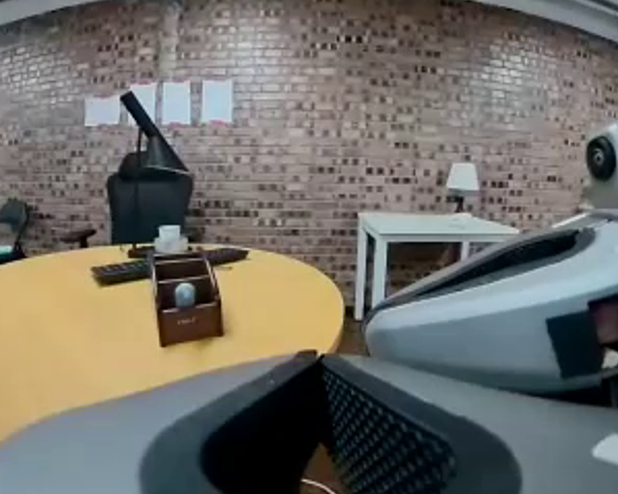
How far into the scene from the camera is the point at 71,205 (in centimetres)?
206.6

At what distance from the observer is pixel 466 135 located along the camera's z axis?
198.7cm

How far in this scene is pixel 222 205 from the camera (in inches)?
81.51

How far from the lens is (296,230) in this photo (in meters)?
2.117

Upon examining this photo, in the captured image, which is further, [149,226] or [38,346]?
[149,226]

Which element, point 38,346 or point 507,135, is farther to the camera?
point 507,135

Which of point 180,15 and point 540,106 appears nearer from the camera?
point 180,15

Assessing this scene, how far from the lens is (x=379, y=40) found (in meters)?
1.829

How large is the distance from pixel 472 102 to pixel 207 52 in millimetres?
1921

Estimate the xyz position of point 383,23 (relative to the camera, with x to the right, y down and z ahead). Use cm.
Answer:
(52.1, -154.6, 180.1)

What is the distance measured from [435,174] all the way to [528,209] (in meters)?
0.865

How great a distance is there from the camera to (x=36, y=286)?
63.4 cm

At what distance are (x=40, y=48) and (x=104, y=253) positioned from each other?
7.605 feet

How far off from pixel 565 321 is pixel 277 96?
2126 millimetres

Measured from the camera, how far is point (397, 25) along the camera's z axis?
5.920ft

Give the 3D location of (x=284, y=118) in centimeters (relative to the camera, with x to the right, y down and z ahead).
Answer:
(-16.8, -84.8, 194.5)

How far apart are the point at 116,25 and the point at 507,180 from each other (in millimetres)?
3181

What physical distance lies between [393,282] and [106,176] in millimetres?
2239

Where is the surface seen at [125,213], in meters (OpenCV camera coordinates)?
(-1.082, -0.173, 1.678)

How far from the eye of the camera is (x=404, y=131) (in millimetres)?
1976

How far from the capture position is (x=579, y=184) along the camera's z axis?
2.095 meters
